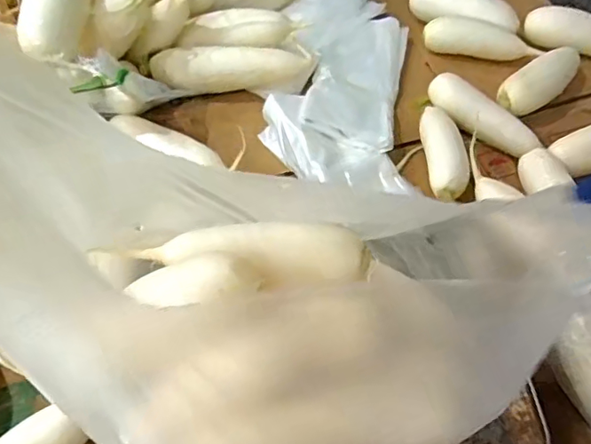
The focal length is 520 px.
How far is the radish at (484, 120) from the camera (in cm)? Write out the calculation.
Endpoints: (432, 81), (530, 151)
Actual size ≈ 16.2 cm
Size in the image = √((530 − 432)² + (151 − 81)²) = 120 px
Depth = focal length × actual size / size in the image = 520 × 16.2 / 120 = 70.2 cm
